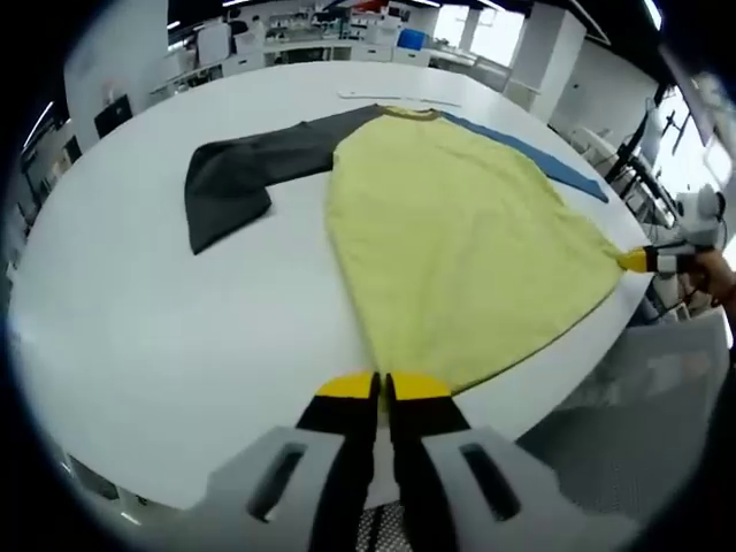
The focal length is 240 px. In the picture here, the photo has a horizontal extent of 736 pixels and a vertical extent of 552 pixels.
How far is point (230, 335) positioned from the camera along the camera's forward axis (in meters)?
0.143

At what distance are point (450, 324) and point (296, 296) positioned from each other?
110 mm

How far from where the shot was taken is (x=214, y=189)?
0.204 m

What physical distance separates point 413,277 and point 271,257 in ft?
0.368

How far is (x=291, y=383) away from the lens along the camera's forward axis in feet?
0.437

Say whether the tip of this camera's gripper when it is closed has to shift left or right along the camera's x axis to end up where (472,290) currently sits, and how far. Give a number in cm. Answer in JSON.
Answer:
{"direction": "right", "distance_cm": 7.4}

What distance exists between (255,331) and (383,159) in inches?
8.88

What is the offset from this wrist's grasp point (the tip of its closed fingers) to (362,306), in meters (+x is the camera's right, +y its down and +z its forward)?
(-0.009, -0.025, 0.042)

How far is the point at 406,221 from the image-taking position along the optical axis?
214 millimetres

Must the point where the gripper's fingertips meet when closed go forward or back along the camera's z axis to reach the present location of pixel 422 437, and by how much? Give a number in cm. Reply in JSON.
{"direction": "back", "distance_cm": 6.4}

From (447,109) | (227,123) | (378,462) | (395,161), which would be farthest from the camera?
(447,109)

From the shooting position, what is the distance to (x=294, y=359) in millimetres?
142

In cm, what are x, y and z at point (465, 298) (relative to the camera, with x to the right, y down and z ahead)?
(6.4, 2.1, 17.3)

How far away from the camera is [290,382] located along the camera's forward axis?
0.438 ft

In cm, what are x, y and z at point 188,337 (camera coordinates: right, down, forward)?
(-14.2, 5.0, 13.4)

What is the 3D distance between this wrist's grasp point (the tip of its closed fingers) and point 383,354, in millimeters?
22

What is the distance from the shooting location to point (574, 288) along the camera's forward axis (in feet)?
0.649

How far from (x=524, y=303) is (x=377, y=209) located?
0.511 ft

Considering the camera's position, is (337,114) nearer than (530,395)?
No

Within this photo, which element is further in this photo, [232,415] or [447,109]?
[447,109]

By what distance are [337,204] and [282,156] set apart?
11.1 cm

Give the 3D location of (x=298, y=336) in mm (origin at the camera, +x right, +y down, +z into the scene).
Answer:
(-53, 44, 151)

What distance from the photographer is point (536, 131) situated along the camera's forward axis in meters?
0.511

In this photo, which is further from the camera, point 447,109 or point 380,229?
point 447,109

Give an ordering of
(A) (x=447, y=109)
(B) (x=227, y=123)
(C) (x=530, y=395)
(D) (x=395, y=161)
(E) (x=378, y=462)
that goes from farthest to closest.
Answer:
(A) (x=447, y=109), (B) (x=227, y=123), (D) (x=395, y=161), (C) (x=530, y=395), (E) (x=378, y=462)

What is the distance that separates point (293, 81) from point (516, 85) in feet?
11.645

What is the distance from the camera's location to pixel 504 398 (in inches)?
5.53
